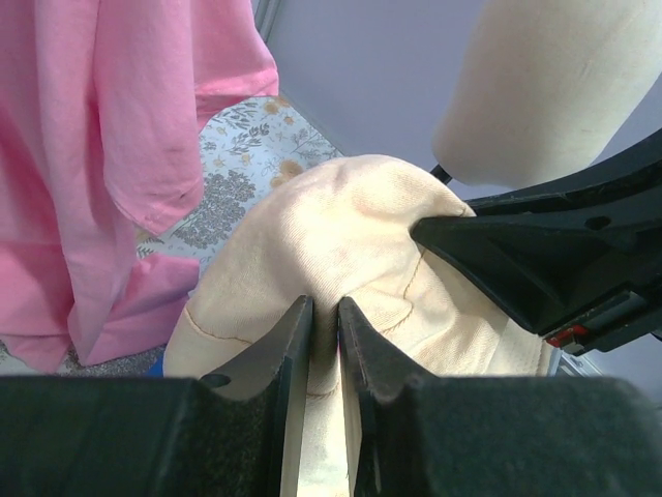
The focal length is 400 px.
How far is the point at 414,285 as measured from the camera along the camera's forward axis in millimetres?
202

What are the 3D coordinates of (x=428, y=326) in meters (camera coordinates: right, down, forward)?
(0.048, 0.037, 0.204)

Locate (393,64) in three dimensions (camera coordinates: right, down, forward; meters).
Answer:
(0.099, -0.314, 0.663)

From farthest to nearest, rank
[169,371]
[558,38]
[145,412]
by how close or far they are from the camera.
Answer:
[558,38]
[169,371]
[145,412]

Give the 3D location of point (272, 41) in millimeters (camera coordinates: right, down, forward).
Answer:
(-118, -410, 772)

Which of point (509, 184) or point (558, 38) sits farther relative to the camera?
point (509, 184)

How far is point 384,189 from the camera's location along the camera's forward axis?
18.4 cm

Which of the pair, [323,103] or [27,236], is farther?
[323,103]

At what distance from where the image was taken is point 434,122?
677 mm

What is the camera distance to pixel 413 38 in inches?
24.55

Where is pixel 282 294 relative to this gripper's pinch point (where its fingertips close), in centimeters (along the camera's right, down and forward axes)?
(-1.6, -0.3, 0.6)

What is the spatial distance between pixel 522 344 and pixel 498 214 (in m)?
0.091

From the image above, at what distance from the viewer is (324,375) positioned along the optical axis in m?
0.149

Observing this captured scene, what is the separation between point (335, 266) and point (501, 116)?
1.088 ft

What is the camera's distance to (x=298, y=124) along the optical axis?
0.731 m

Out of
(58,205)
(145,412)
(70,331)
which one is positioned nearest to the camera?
(145,412)

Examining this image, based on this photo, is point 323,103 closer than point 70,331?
No

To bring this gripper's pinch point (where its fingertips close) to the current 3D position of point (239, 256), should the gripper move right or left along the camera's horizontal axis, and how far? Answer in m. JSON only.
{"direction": "left", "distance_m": 0.034}

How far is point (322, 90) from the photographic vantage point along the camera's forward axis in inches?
30.18

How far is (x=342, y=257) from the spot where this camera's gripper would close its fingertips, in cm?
2.4

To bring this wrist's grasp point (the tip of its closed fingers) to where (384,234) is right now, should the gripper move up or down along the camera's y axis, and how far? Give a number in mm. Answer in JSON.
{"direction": "up", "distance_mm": 28}

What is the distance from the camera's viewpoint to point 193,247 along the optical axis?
20.82 inches

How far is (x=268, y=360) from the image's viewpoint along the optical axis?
0.284 ft

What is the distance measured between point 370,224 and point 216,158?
19.24 inches

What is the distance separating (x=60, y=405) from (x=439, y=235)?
0.185m

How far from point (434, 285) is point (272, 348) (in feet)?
0.446

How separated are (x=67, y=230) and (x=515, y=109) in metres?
0.401
